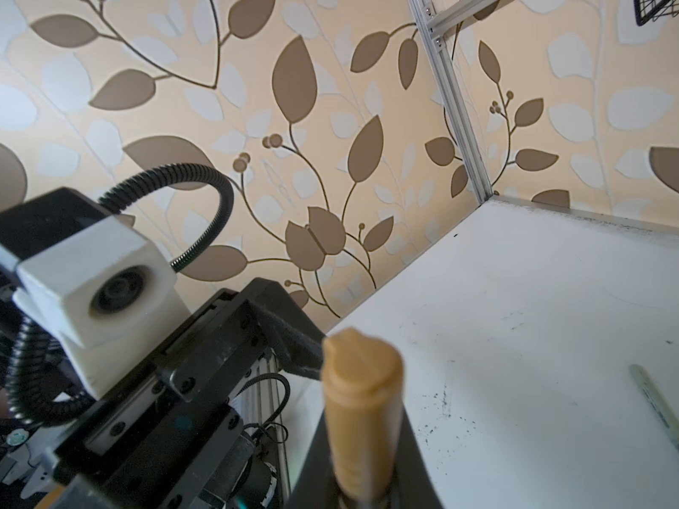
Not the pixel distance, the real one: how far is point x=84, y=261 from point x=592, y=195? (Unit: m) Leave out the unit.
0.740
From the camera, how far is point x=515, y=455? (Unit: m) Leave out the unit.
0.331
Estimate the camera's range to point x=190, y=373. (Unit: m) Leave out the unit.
0.156
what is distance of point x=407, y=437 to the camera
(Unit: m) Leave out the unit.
0.074
